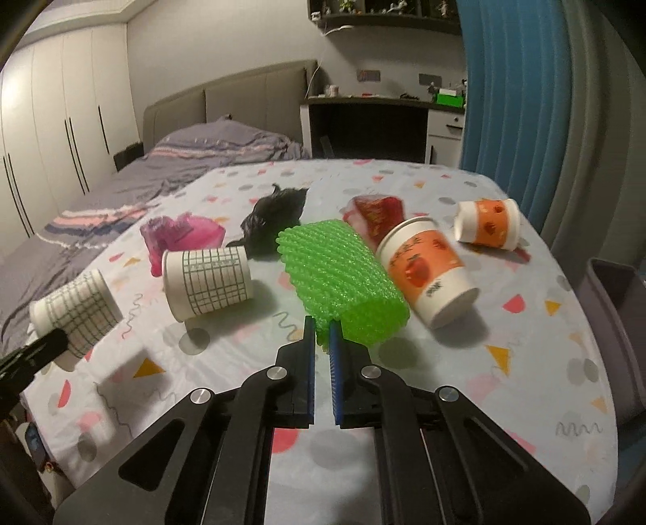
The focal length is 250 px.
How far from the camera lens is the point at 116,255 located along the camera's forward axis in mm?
330

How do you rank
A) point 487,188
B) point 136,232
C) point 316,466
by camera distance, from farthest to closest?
point 487,188, point 136,232, point 316,466

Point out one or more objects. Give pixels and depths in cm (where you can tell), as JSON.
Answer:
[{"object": "green foam net sleeve", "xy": [343, 278]}, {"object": "tabletop", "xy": [464, 363], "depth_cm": 16.8}]

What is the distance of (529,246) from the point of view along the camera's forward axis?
0.934ft

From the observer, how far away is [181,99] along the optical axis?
157.5 centimetres

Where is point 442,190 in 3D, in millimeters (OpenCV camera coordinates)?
(239, -146, 439)

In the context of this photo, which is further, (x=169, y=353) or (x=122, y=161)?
(x=122, y=161)

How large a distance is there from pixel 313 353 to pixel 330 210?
316mm

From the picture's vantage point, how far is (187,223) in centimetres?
24.0

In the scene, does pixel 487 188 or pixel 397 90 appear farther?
pixel 397 90

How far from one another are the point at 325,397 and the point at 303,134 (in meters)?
1.451

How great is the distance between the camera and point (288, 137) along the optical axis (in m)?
1.513

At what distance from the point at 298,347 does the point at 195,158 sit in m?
1.665

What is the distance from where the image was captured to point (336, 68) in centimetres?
143.7

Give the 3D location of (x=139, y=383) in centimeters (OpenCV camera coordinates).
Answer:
(-16.5, 10.7, 16.0)

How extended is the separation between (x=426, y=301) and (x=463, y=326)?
0.060 m

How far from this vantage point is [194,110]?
62.97 inches

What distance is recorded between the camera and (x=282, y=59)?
4.684 ft
